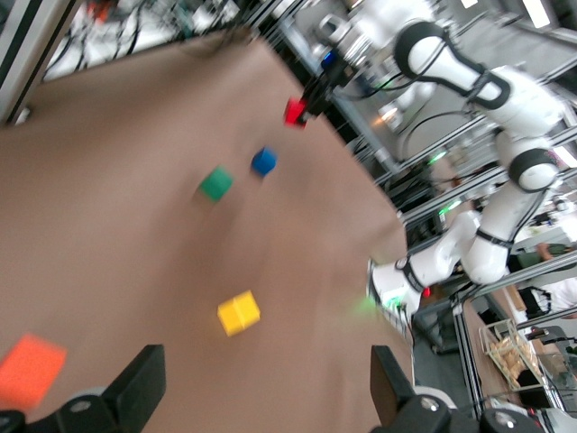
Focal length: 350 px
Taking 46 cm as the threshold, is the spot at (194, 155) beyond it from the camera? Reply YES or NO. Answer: YES
